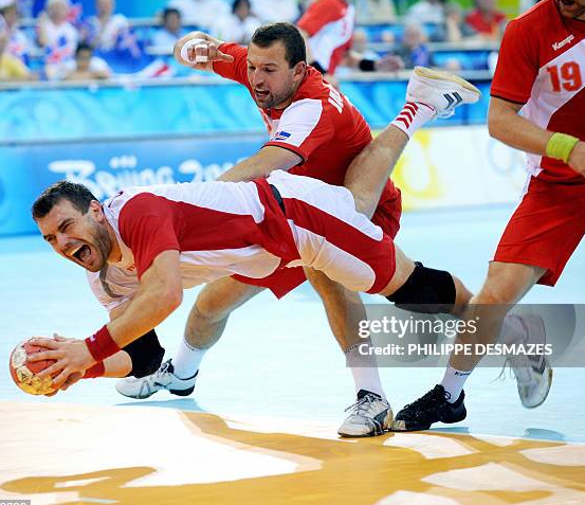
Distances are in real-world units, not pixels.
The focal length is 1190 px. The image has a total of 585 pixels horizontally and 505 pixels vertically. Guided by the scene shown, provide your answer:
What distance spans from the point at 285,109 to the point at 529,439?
1.94m

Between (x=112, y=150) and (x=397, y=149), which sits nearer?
(x=397, y=149)

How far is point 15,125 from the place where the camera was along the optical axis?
13062 millimetres

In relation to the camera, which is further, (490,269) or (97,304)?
(97,304)

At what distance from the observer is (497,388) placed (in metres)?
6.06

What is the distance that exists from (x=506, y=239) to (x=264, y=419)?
4.45 ft

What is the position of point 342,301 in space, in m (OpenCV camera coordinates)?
(0.23, 0.22, 5.46)

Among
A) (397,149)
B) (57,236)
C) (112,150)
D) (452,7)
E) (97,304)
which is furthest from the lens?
(452,7)

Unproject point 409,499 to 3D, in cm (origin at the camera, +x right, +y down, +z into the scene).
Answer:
(40, 85, 410)

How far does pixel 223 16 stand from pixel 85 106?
16.6 ft

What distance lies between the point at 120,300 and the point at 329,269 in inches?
36.8

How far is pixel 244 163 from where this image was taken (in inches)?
214

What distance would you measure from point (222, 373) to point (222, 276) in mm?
1102

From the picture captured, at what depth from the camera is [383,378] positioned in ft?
20.8

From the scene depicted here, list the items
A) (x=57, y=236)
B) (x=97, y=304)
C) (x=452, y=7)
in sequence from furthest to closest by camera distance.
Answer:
1. (x=452, y=7)
2. (x=97, y=304)
3. (x=57, y=236)

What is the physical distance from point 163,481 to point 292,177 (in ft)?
4.84

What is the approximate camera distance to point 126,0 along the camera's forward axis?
20640 mm

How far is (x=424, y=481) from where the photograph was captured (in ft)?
14.2

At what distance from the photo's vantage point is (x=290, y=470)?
14.9 ft

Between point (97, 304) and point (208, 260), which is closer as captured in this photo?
point (208, 260)

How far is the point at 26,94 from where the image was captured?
13.2 m

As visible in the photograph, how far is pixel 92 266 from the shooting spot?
4.71 meters

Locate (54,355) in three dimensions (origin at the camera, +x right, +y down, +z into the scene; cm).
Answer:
(-85, 36, 422)
